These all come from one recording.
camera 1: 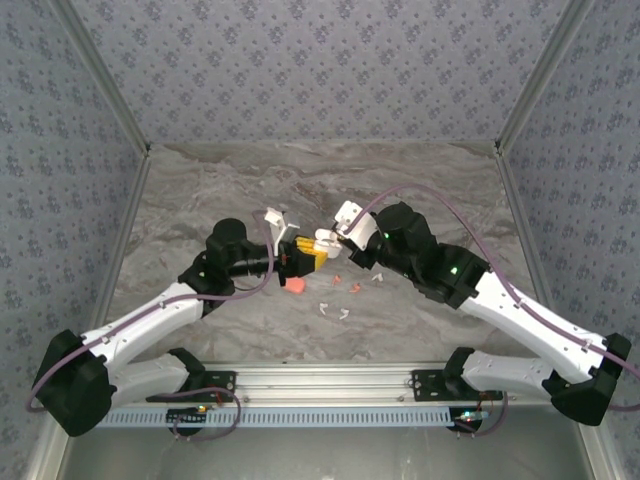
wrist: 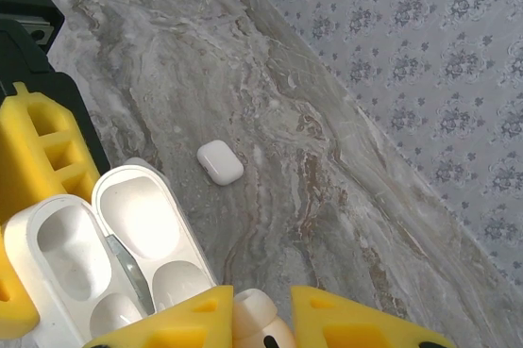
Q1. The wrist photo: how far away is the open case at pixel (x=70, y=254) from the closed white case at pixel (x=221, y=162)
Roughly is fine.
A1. I'd say 0.36 m.

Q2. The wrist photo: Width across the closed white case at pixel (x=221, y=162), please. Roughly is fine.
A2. About 0.06 m.

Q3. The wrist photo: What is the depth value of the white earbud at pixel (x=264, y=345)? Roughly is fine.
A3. Depth: 0.08 m.

